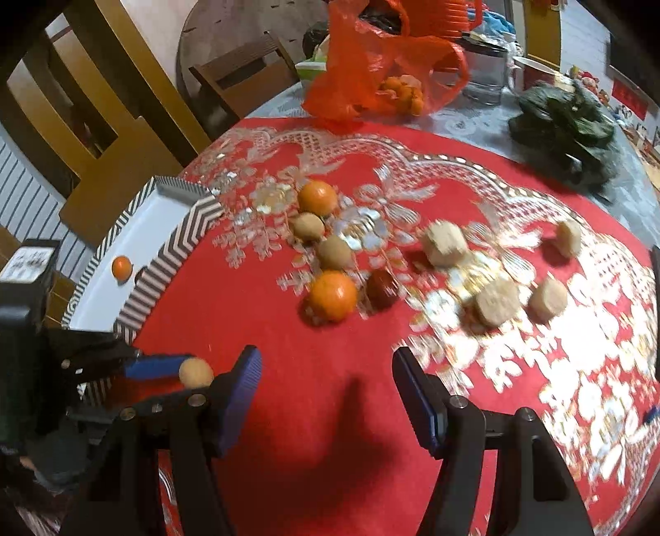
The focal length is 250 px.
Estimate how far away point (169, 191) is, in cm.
34.3
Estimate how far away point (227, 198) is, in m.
0.284
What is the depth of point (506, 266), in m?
0.156
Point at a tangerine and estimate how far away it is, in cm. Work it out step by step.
Pixel: (333, 292)
Edges: (315, 313), (350, 278)
Apparent size = √((350 − 315)² + (313 − 278)²) = 49 px
Physical size ≈ 3.2 cm
Depth = focal length × physical size / apparent size = 250 × 3.2 / 49 = 16.3 cm
